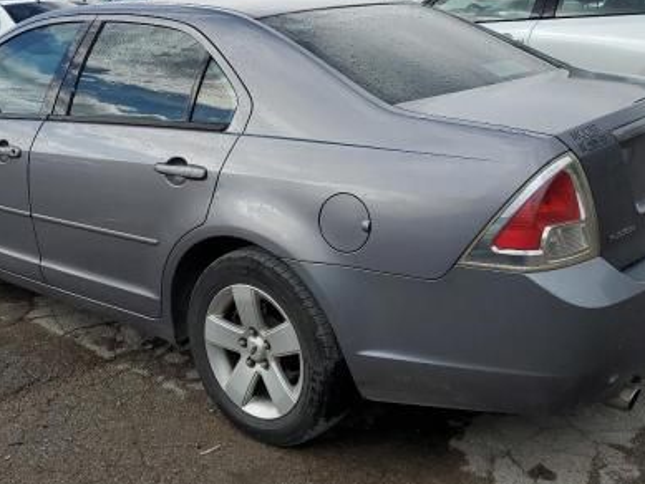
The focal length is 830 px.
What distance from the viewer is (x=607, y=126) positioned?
2.51 m

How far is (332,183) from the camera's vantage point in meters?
2.55

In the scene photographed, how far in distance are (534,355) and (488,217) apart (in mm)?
403

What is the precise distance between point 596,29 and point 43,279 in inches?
159

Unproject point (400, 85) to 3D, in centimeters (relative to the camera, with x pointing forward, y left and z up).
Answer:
(282, -27, 54)

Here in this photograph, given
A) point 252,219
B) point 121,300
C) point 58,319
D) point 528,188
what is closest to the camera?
point 528,188

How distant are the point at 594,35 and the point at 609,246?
144 inches

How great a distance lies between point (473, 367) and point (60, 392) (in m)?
1.80

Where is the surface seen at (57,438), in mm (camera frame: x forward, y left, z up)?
(3052, 972, -718)

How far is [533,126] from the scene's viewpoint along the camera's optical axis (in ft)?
8.01

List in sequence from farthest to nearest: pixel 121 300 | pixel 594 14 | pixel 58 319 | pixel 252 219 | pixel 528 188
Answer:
pixel 594 14 → pixel 58 319 → pixel 121 300 → pixel 252 219 → pixel 528 188

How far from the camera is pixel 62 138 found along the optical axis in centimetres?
341

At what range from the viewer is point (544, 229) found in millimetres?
2306

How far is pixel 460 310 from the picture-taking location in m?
2.40

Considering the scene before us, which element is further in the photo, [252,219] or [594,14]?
[594,14]

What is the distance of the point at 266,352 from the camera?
2.87 metres

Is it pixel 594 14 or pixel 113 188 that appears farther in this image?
pixel 594 14

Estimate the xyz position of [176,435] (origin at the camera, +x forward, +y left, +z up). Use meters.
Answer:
(3.06, 0.53, -0.70)

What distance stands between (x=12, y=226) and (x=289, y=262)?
1.71 m

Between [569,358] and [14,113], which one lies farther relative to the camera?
[14,113]

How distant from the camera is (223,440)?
3030 millimetres

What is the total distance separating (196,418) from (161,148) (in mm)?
1029

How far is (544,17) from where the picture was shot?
598 centimetres
